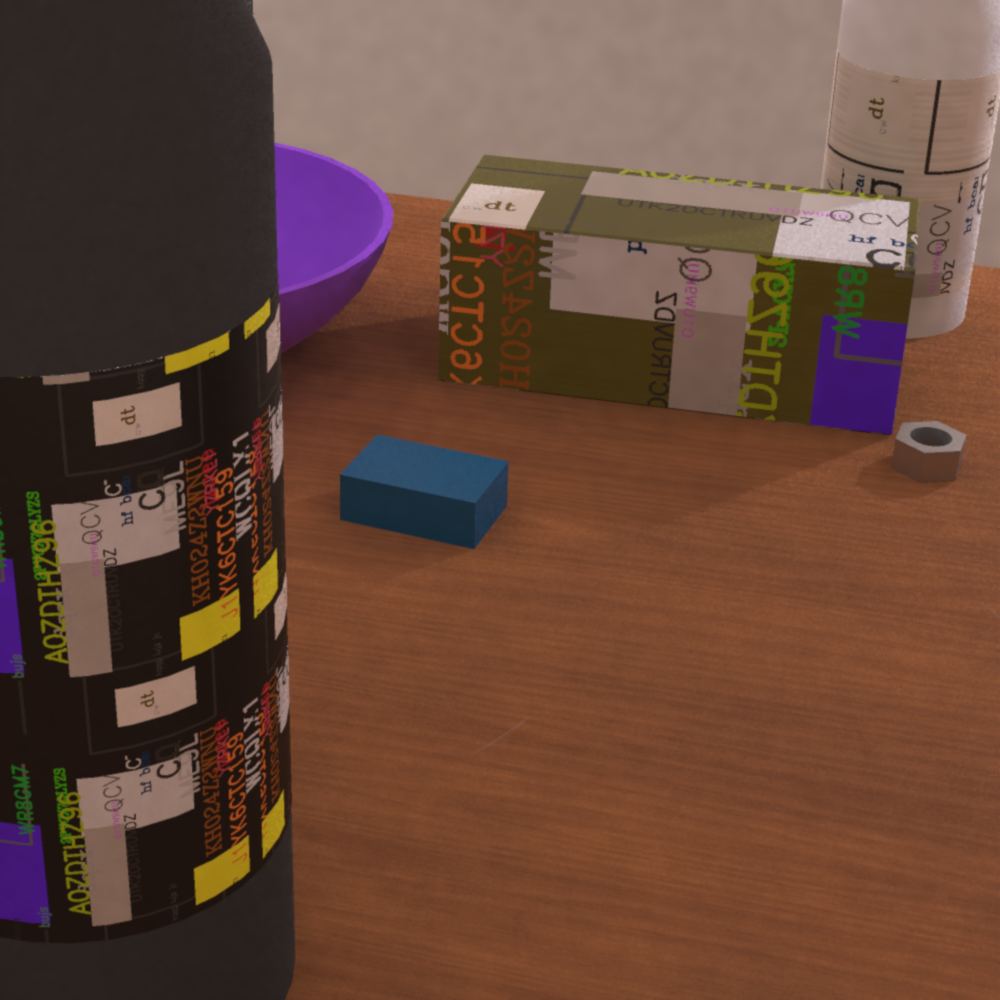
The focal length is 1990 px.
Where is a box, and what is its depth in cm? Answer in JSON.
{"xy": [678, 292], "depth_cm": 60.6}
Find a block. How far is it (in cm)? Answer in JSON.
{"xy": [424, 491], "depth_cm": 54.5}
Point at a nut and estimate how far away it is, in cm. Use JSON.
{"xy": [928, 451], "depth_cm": 58.5}
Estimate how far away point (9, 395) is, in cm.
29.6
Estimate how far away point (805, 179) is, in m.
1.038
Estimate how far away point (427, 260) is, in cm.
72.5
